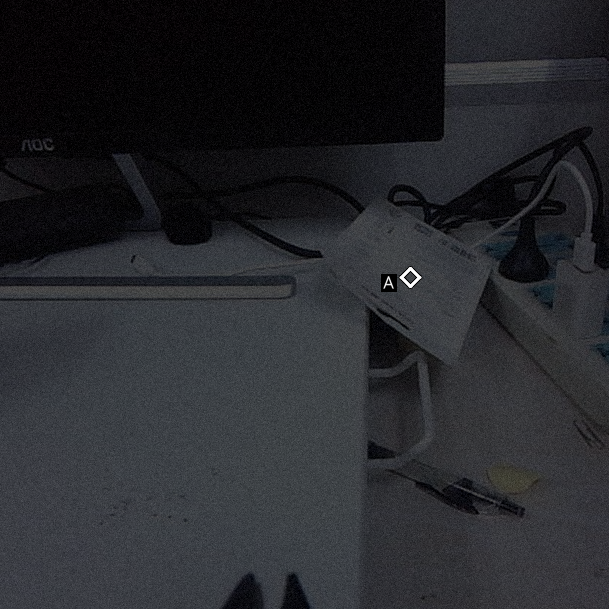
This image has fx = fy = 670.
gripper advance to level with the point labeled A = 0.33 metres
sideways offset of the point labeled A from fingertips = 0.05 metres to the right
